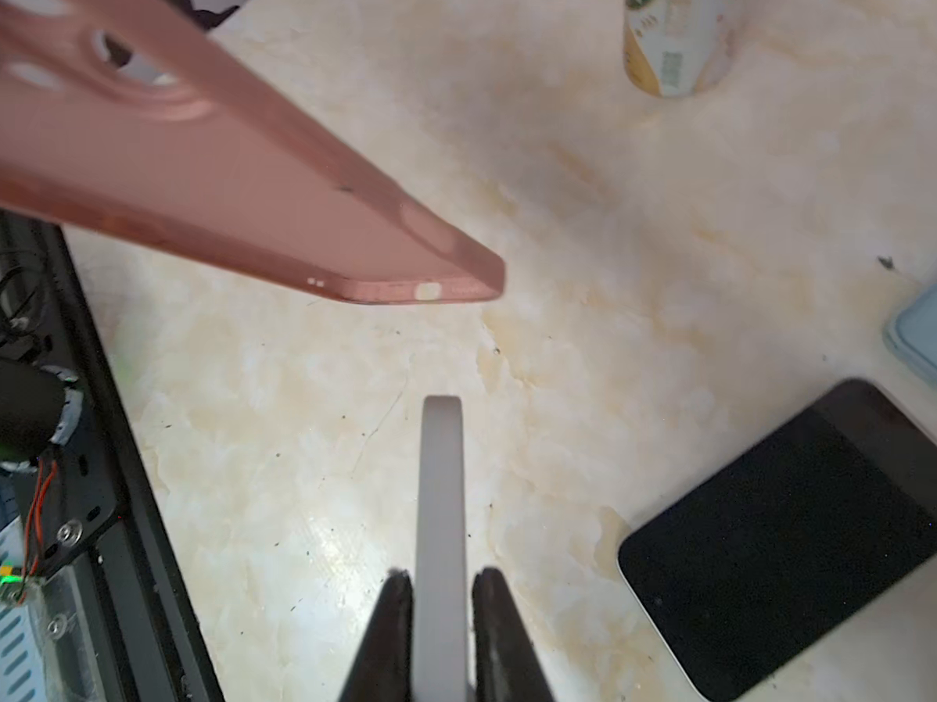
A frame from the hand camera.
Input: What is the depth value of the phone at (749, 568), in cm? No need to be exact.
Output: Approximately 24cm.
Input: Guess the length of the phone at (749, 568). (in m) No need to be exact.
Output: It measures roughly 0.14m.
